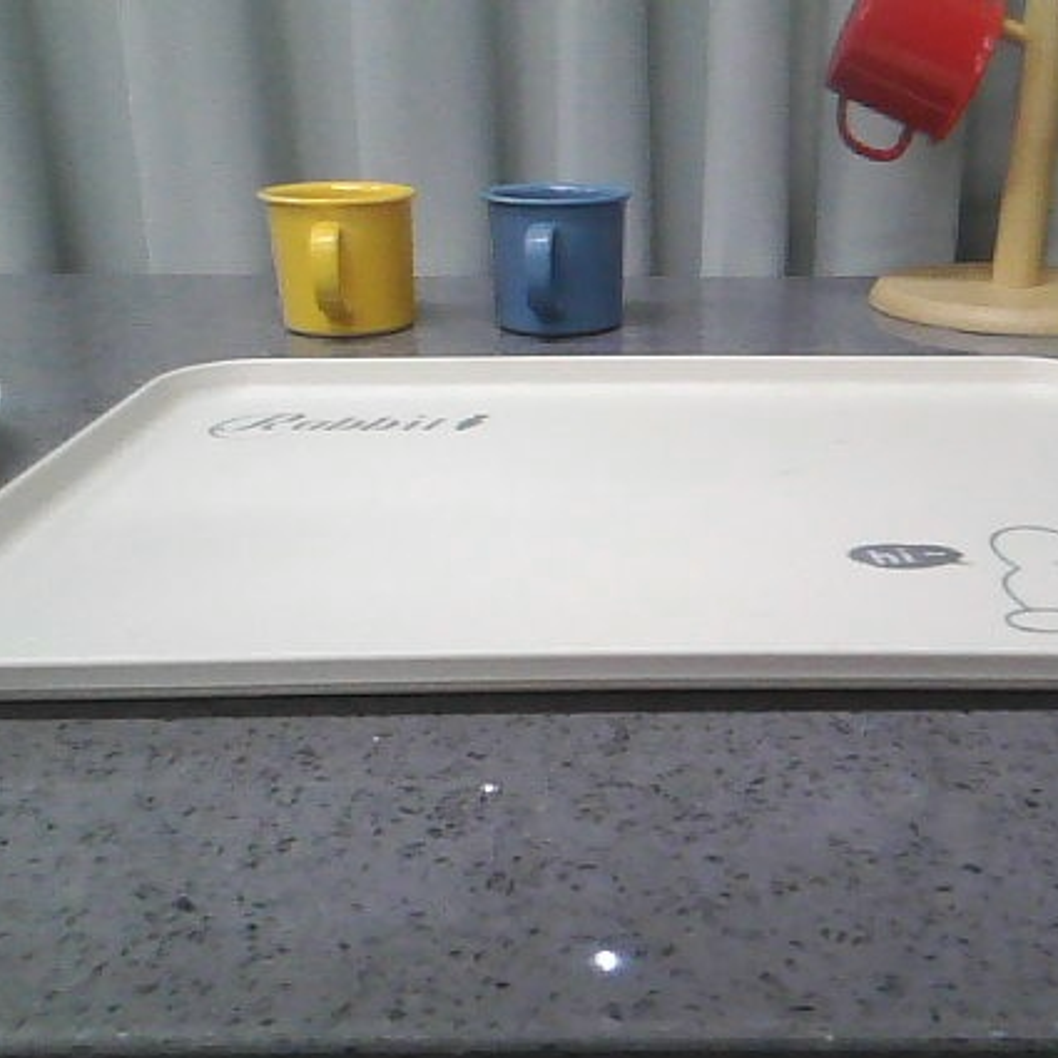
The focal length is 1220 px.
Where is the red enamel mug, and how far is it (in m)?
(927, 65), 0.609 m
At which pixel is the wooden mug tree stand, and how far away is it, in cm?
(1019, 292), 66.7 cm
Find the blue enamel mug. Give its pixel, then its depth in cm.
(558, 247), 59.3 cm
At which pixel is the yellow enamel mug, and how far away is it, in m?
(347, 250), 0.590 m
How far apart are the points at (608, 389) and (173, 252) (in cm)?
40.9
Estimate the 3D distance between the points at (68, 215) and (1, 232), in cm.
6.6
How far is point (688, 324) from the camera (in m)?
0.848
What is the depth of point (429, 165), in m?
0.749
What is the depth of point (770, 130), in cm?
74.4
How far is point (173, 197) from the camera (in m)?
0.757
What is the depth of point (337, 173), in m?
0.819
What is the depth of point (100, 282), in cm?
84.2
